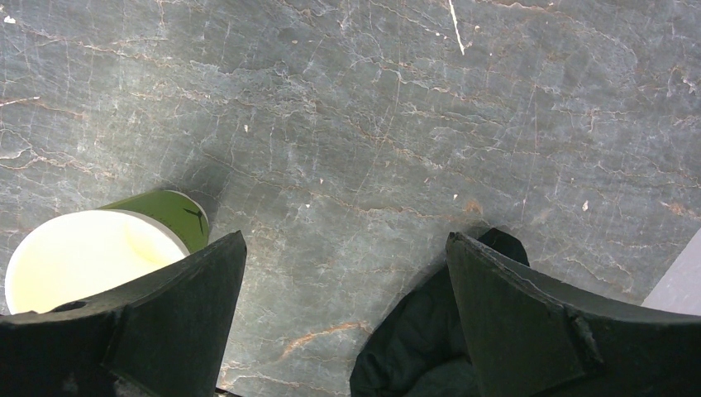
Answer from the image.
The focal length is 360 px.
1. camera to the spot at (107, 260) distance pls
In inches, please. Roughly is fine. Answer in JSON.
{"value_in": 8}
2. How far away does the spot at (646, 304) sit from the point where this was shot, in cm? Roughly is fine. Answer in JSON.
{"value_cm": 41}
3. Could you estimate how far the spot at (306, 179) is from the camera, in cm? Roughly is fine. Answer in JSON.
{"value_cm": 30}
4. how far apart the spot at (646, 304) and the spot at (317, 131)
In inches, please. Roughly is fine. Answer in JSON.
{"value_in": 17}
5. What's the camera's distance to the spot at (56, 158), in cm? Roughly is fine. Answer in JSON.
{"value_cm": 26}
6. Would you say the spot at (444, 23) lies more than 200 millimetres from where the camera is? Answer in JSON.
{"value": true}
